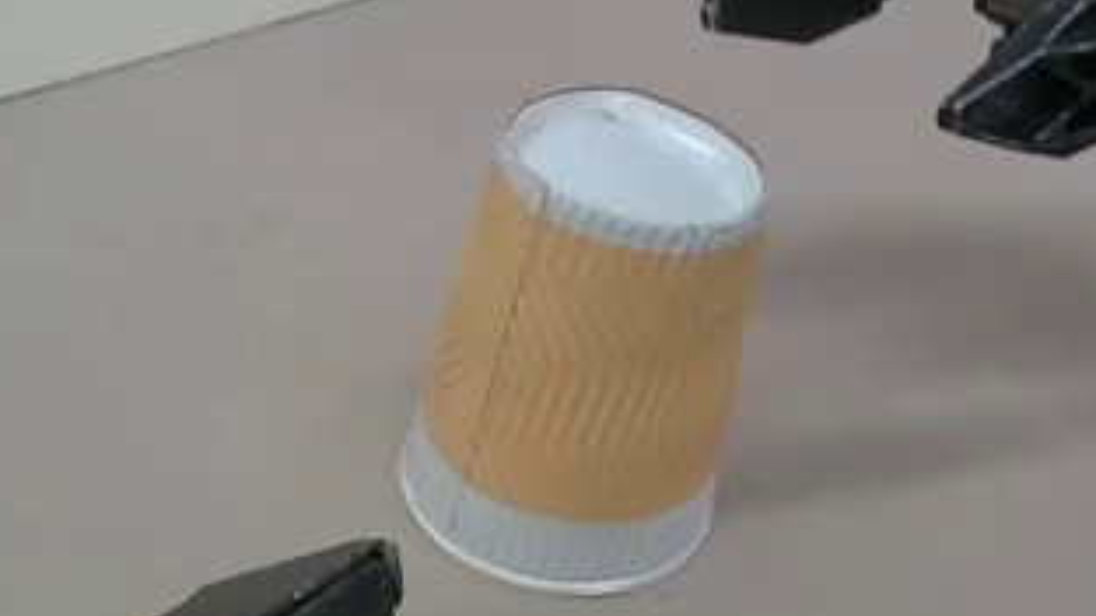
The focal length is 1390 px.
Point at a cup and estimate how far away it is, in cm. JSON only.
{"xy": [569, 439], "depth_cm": 27.0}
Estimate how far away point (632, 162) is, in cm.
25.7
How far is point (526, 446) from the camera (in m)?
0.269
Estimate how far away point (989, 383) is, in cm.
38.5
